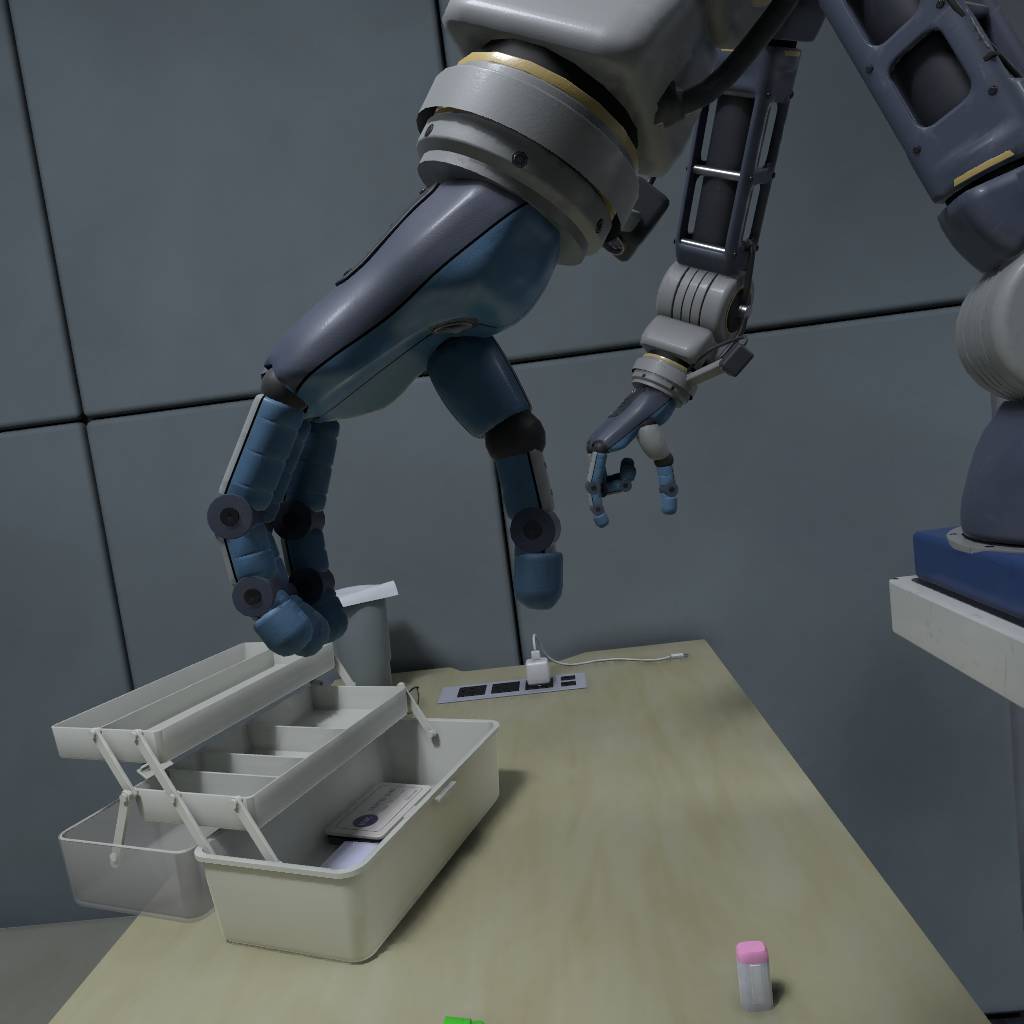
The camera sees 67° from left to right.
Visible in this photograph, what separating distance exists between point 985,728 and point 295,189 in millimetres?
1450

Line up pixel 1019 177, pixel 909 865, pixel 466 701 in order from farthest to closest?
pixel 909 865 > pixel 466 701 > pixel 1019 177

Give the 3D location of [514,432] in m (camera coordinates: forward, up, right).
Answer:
(0.233, 0.024, 0.001)

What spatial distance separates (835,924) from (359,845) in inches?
16.33

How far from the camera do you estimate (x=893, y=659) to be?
4.235 ft

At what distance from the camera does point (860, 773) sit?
1315 millimetres

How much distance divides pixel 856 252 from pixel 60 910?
70.51 inches

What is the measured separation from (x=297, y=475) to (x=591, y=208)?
0.119 meters

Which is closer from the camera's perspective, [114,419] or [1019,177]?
[1019,177]

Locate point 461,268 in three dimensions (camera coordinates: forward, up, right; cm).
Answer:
(19.9, 6.3, -1.3)

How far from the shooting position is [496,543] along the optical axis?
1299 millimetres

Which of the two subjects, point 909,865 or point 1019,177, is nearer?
point 1019,177

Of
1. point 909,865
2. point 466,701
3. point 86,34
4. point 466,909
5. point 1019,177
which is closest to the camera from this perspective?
point 1019,177

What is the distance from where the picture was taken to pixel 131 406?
4.272ft

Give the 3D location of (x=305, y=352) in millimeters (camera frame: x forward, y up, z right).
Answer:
(203, 42, -54)

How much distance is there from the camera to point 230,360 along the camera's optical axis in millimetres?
1285

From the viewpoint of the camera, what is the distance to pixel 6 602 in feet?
4.426

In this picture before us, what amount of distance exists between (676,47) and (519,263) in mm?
67

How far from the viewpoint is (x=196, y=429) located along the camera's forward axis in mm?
1300

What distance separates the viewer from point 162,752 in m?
0.639

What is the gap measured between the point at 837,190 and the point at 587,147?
120.5 centimetres

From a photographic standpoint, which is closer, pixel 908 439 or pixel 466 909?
pixel 466 909

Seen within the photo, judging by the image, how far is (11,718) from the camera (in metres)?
1.372
